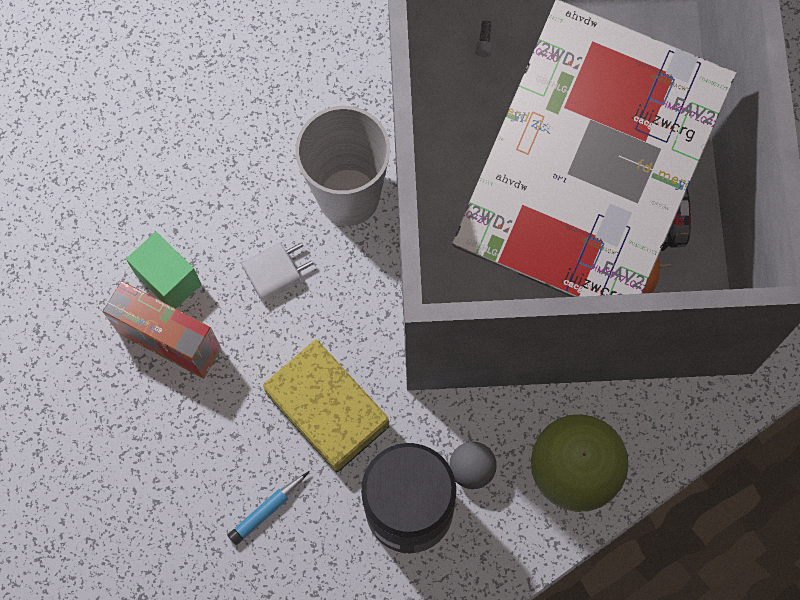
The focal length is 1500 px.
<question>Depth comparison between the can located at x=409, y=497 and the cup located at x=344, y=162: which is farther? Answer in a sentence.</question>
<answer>Of the can located at x=409, y=497 and the cup located at x=344, y=162, the more remote from the camera is the cup.</answer>
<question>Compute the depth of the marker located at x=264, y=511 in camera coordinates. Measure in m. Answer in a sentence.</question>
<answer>The distance between the camera and the marker located at x=264, y=511 comes out to 1.26 meters.</answer>
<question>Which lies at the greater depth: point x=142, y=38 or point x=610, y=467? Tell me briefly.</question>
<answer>For point x=142, y=38 versus point x=610, y=467, the deeper object is point x=142, y=38.</answer>
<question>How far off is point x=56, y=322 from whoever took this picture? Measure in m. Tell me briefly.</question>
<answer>The range from the camera to point x=56, y=322 is 1.32 meters.</answer>
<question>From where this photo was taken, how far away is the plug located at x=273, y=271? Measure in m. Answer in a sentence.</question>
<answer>The z-distance from the camera to the plug located at x=273, y=271 is 1.31 meters.</answer>
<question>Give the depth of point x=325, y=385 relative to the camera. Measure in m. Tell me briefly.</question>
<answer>Point x=325, y=385 sits 1.27 meters from the camera.</answer>
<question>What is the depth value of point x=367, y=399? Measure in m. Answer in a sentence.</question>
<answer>Judging by eye, point x=367, y=399 is 1.26 meters from the camera.</answer>
